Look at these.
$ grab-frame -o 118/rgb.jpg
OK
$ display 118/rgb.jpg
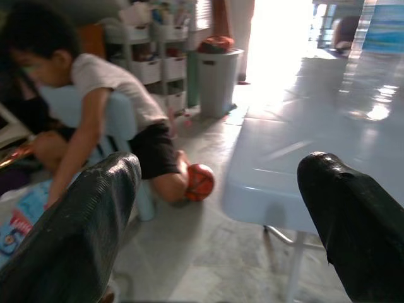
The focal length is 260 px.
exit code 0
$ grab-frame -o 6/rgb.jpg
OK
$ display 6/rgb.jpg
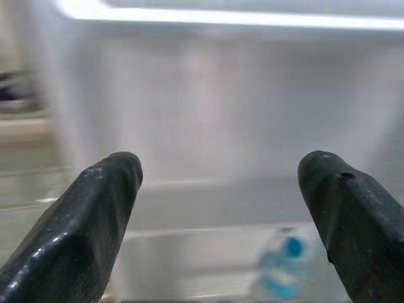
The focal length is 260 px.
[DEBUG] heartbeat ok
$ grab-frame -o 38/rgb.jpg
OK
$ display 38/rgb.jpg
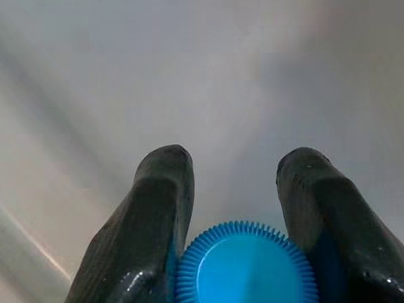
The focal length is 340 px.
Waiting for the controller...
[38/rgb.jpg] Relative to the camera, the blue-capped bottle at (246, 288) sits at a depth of 6.5 centimeters.
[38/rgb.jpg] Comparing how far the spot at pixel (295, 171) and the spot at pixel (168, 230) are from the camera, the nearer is the spot at pixel (168, 230).
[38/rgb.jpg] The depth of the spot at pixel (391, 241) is 6.2 centimeters.
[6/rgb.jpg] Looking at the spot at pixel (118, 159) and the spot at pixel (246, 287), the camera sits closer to the spot at pixel (118, 159).
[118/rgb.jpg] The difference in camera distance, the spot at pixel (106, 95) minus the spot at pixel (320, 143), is 53.8 centimeters.
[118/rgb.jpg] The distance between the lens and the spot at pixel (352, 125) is 32.5 centimeters.
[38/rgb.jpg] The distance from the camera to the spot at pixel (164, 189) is 7.2 centimeters.
